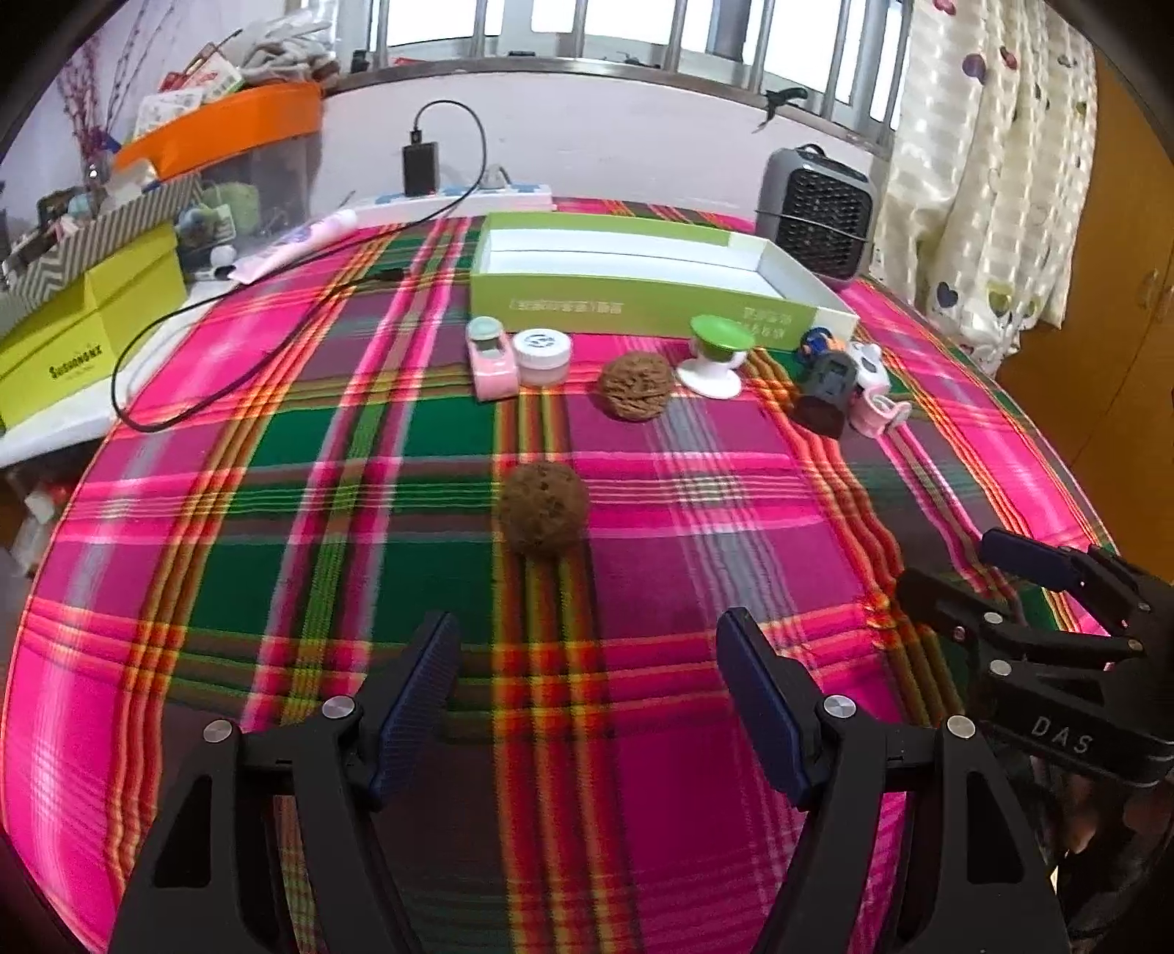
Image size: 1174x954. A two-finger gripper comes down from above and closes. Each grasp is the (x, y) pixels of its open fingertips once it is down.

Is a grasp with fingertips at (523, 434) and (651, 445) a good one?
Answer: No

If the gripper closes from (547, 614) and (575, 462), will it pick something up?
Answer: Yes

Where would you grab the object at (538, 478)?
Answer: [[467, 522], [621, 527]]

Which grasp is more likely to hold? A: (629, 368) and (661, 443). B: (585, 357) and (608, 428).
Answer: A

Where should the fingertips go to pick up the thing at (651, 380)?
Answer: [[597, 362], [650, 457]]

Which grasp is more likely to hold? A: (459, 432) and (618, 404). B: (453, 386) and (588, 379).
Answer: B

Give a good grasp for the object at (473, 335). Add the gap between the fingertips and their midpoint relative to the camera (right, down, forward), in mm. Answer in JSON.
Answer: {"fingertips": [[442, 371], [591, 368]], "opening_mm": 69, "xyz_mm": [-32, -60, 200]}

